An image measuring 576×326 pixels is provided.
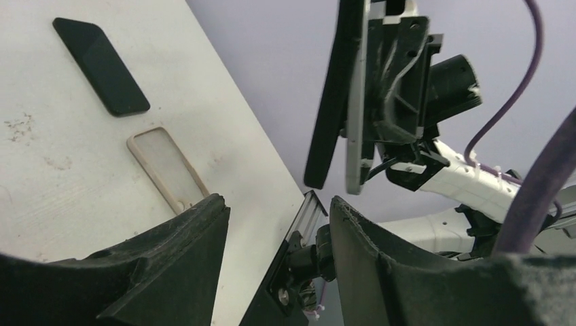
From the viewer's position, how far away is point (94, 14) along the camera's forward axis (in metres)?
0.443

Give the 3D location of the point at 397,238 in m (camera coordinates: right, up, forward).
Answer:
(0.034, -0.022, 0.089)

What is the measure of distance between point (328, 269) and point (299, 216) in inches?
8.62

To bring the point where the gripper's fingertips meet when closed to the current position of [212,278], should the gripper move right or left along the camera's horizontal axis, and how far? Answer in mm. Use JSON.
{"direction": "left", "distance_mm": 25}

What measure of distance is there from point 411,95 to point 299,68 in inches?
21.94

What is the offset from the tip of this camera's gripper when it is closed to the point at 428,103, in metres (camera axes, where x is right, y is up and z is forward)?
(0.151, 0.082, 0.151)

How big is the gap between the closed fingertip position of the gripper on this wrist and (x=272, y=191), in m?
0.526

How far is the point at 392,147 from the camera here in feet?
1.121

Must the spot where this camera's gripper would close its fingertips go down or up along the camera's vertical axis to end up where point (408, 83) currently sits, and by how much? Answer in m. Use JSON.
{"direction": "up", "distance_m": 0.082}

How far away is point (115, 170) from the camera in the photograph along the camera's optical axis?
362mm

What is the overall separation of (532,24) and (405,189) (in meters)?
0.452

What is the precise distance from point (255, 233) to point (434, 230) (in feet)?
1.020

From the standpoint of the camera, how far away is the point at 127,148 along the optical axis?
1.283 ft

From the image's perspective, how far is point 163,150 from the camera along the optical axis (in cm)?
44.3

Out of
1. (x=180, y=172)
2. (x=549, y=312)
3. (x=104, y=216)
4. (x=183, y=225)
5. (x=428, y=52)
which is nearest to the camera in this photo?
(x=549, y=312)

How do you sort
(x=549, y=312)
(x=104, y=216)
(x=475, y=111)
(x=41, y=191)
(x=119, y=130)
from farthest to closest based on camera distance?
(x=475, y=111)
(x=119, y=130)
(x=104, y=216)
(x=41, y=191)
(x=549, y=312)

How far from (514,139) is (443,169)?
518mm

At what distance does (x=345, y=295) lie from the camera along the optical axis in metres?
0.103

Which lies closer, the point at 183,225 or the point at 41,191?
the point at 183,225

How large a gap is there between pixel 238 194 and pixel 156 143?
0.179 m

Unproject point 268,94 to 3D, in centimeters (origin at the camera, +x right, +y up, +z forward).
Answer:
(-4.7, 19.3, 78.8)

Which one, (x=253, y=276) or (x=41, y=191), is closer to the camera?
(x=41, y=191)

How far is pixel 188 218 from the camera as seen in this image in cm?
10.6

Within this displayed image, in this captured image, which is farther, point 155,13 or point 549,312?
point 155,13

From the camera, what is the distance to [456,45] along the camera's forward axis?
0.671 metres

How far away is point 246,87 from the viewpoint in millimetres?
795

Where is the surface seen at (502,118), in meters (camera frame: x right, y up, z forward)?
(0.528, 0.117, 0.708)
